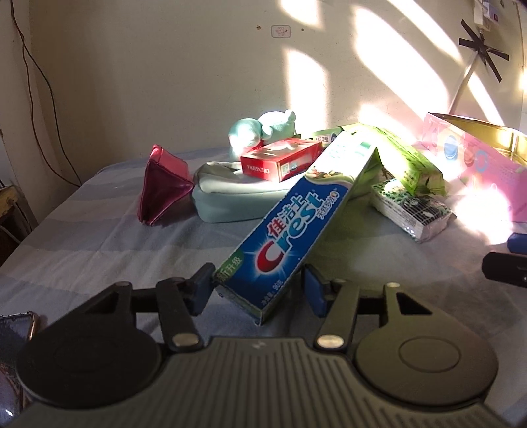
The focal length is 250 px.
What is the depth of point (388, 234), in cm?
20.1
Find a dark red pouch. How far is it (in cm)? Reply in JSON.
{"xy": [162, 191], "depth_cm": 23.4}
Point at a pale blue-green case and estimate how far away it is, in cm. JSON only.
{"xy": [230, 201], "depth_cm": 22.6}
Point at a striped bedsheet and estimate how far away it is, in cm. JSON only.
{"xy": [82, 250], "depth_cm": 22.6}
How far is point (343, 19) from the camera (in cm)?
32.7
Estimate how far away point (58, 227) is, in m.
0.270
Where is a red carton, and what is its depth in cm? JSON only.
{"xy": [280, 158], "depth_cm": 24.7}
